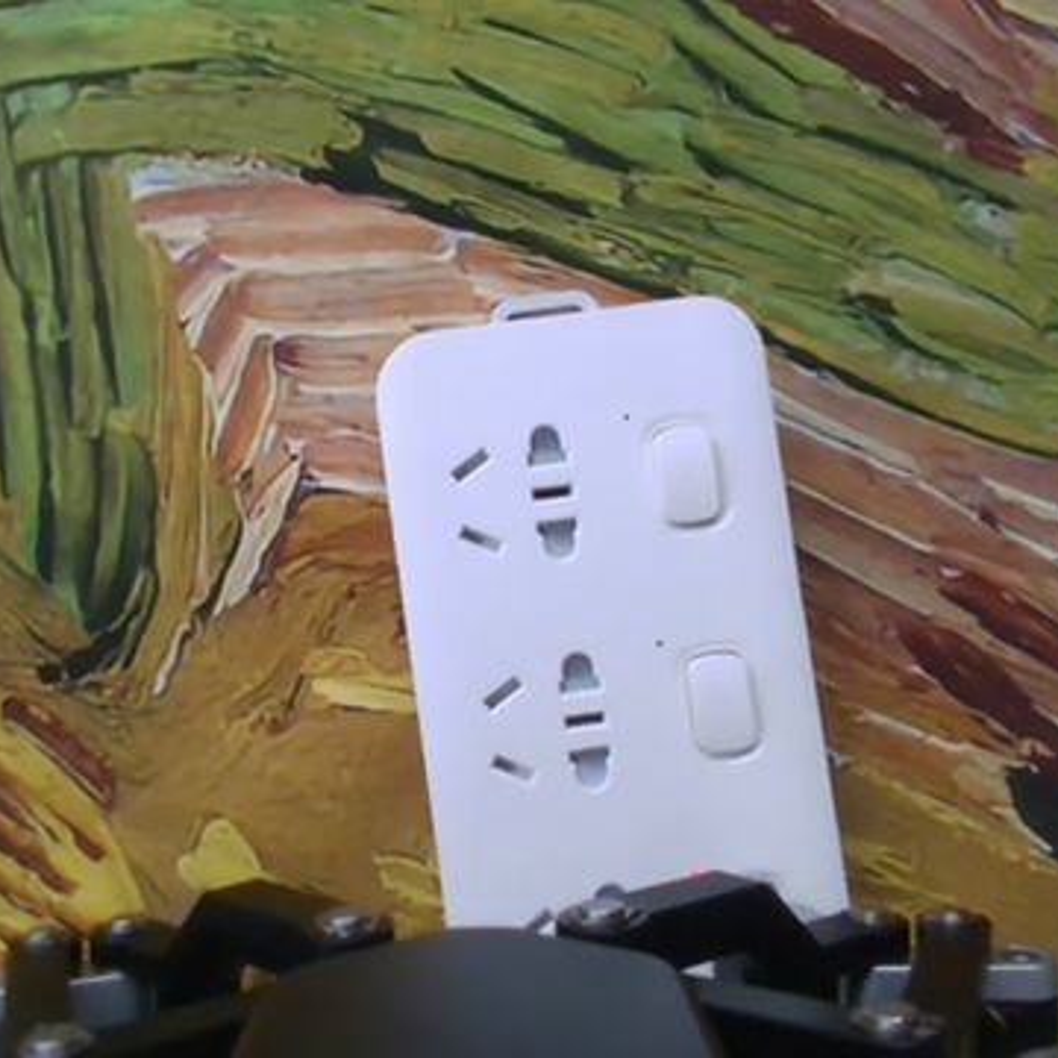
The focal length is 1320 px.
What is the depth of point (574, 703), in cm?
23.6
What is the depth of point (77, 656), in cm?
26.0
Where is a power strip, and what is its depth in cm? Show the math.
Position in the image: (583, 459)
Endpoints: (408, 642), (798, 589)
Span in pixels = sqrt((798 - 408)^2 + (642 - 589)^2) = 394 px
Actual span: about 7.1 cm
Depth = focal length * actual span / span in pixels = 1320 * 7.1 / 394 = 23.8 cm
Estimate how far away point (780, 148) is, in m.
0.271
